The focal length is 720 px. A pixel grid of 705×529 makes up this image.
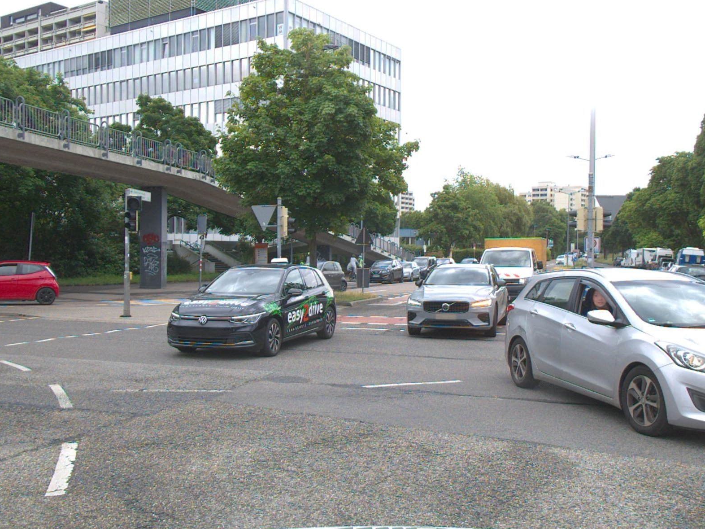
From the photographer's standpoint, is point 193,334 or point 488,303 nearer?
point 193,334

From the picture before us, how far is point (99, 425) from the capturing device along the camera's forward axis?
6.77 metres

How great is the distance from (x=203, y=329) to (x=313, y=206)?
14.6 m

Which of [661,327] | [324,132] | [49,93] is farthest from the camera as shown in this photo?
[49,93]

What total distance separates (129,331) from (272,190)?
9570mm

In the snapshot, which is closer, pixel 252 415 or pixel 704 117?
pixel 252 415

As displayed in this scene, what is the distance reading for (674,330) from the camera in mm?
6709

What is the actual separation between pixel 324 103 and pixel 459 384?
15.6 m

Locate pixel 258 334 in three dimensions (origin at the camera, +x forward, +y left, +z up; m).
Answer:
(11.64, 1.51, -1.07)

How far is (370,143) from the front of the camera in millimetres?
24643

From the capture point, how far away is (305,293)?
12.7 meters

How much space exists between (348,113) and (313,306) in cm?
1117

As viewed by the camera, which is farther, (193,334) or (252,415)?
(193,334)

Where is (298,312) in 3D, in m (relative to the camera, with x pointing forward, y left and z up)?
(12.71, 0.95, -0.80)

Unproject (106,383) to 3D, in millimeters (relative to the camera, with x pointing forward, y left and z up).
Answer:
(8949, 3038, -1401)

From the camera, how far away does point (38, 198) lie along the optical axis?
34910 millimetres

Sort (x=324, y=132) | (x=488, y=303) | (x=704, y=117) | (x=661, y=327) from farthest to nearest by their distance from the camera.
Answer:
(x=704, y=117), (x=324, y=132), (x=488, y=303), (x=661, y=327)

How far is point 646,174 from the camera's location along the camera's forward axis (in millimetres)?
71656

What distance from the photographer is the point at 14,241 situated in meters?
40.0

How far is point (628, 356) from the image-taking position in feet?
22.4

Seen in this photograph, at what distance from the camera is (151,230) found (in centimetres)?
3433

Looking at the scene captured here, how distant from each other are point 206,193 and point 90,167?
8.74 meters

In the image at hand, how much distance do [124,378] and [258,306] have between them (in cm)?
280
